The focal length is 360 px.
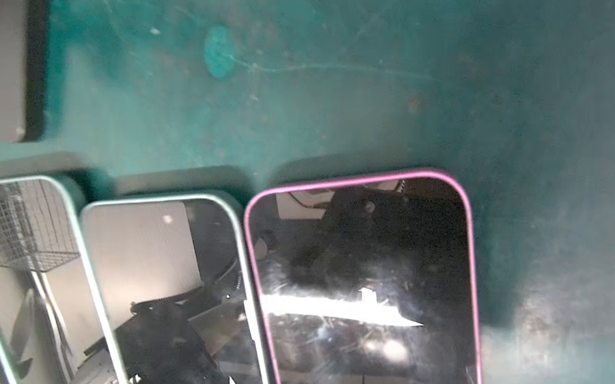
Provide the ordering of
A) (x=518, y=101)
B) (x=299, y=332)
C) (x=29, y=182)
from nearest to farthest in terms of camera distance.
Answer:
(x=518, y=101) < (x=299, y=332) < (x=29, y=182)

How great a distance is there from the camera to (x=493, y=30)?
96mm

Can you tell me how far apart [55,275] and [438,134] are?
166mm

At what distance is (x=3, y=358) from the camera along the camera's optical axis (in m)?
0.186

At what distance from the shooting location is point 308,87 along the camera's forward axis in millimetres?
115

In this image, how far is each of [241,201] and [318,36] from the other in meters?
0.059

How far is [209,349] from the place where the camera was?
0.467 ft

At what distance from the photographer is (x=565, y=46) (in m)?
0.091

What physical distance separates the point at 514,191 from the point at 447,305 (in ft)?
0.122

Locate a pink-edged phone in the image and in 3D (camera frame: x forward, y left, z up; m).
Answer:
(370, 299), at (0.115, -0.021, -0.033)

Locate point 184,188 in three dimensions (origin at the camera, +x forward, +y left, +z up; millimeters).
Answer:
(140, 46, 1)

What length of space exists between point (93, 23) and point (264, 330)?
12.4cm

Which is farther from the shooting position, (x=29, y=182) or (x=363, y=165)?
(x=29, y=182)

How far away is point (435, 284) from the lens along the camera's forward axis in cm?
10.8

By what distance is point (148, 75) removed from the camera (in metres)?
0.134

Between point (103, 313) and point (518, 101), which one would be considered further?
point (103, 313)

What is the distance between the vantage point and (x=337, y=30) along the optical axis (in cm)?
10.9

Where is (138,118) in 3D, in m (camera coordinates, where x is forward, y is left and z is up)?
(0.139, 0.063, 0.026)
